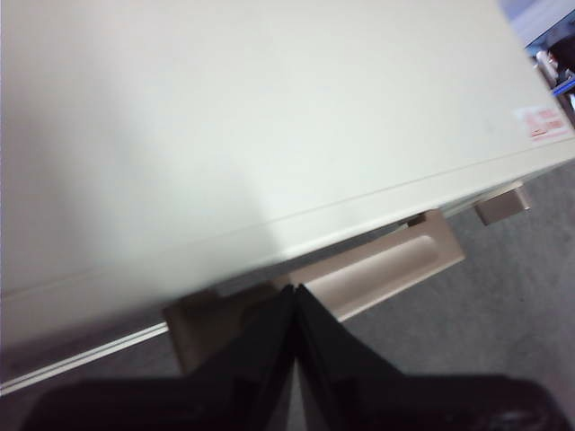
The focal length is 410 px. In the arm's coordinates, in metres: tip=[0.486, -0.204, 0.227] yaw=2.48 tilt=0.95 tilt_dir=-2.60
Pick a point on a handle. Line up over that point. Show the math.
Handle: pixel (377, 264)
Going straight down, the gripper lands at: (289, 318)
Gap right in the image: about 0.045 m
Gap up in the image: about 0.030 m
Image right, in the arm's axes = (cos(yaw), sin(yaw)) = (cos(2.48), sin(2.48)) = (-0.789, 0.614)
Image up, in the arm's axes = (-sin(yaw), cos(yaw)) = (-0.614, -0.789)
Move = gap right * image right + gap up * image up = 0.045 * (-0.789, 0.614) + 0.030 * (-0.614, -0.789) = (-0.054, 0.004) m
Goal = tip + move = (0.486, -0.204) + (-0.054, 0.004) = (0.432, -0.200) m
Length of the move = sqrt((-0.054)^2 + 0.004^2) = 0.054 m
Already lined up (within 0.02 m)? 0.054 >= 0.02, so no
